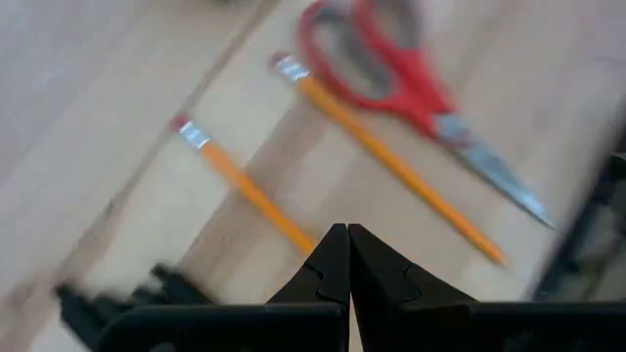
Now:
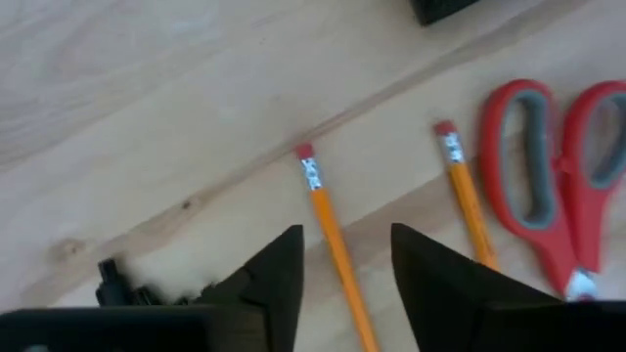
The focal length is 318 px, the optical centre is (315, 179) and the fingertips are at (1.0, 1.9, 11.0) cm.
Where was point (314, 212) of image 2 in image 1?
[215, 167]
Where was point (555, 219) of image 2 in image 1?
[395, 84]
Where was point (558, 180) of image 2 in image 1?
[381, 58]
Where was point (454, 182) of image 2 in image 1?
[310, 96]
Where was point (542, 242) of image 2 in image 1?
[398, 105]
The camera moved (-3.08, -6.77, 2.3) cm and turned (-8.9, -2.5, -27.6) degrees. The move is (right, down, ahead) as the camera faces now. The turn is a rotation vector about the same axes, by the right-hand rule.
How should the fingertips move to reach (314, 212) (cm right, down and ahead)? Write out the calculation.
In image 1: (215, 167)
Lens distortion: small
With the camera's turn undone = (215, 167) rotated by (8.9, 2.5, 27.6) degrees = (256, 76)
Parallax in y = 76 - 212 = -136 px
Pixels from centre = 76 - 179 = -103 px
Depth = (focal length * move down - pixels from centre * move ahead) / parallax = (318 * (-6.77) - (-103) * 2.3) / (-136) = (-2152.86 - (-236.9)) / (-136) = -1915.96 / (-136) = 14.1 cm
Right of the camera = (x - centre x) * depth / focal length = (314 - 315) * 14.1 / 318 = 0.0 cm
Down from the camera = (y - centre y) * depth / focal length = (212 - 179) * 14.1 / 318 = 1.5 cm
From the fingertips = (right, down, depth) - fingertips = (0.0, 1.5, 14.1) - (1.0, 1.9, 11.0) = (-1.0, -0.4, 3.1) cm
Between the fingers? no
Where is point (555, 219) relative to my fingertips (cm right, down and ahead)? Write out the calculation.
In image 1: (395, 84)
Lens distortion: small
With the camera's turn undone = (395, 84) rotated by (8.9, 2.5, 27.6) degrees = (463, 83)
Parallax in y = 83 - 219 = -136 px
Pixels from centre = 83 - 179 = -96 px
Depth = (focal length * move down - pixels from centre * move ahead) / parallax = (318 * (-6.77) - (-96) * 2.3) / (-136) = (-2152.86 - (-220.8)) / (-136) = -1932.06 / (-136) = 14.2 cm
Right of the camera = (x - centre x) * depth / focal length = (555 - 315) * 14.2 / 318 = 10.7 cm
Down from the camera = (y - centre y) * depth / focal length = (219 - 179) * 14.2 / 318 = 1.8 cm
From the fingertips = (right, down, depth) - fingertips = (10.7, 1.8, 14.2) - (1.0, 1.9, 11.0) = (9.7, -0.1, 3.2) cm
Between the fingers? no
